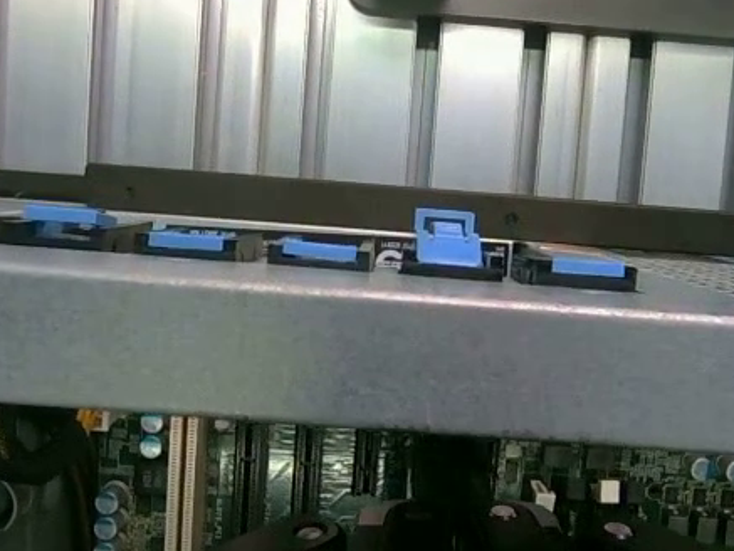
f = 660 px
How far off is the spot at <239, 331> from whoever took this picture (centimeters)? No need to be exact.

~8 centimetres

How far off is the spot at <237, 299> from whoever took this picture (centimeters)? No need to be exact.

~8 centimetres

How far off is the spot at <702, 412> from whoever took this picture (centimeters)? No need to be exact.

~8 centimetres

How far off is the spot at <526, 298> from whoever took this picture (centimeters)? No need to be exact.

~8 centimetres

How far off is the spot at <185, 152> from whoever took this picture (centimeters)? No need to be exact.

~24 centimetres

